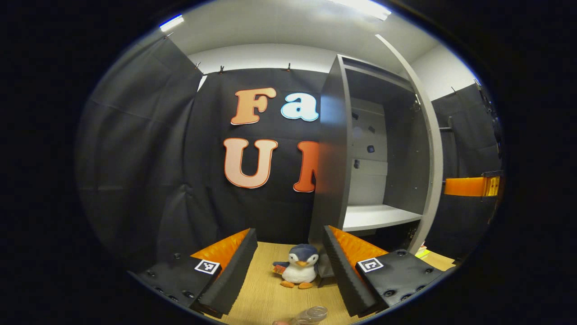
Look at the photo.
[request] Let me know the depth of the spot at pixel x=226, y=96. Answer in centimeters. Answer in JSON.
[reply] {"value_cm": 82.6}
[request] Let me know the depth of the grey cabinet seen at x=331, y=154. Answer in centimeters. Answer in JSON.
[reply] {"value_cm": 45.9}
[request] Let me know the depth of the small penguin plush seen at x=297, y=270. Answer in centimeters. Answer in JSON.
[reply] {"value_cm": 36.4}
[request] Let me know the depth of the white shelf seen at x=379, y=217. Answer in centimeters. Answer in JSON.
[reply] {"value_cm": 38.2}
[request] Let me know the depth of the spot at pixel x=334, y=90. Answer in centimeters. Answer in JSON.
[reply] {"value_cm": 43.1}
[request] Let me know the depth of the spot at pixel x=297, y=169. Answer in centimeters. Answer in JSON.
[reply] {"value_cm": 77.6}
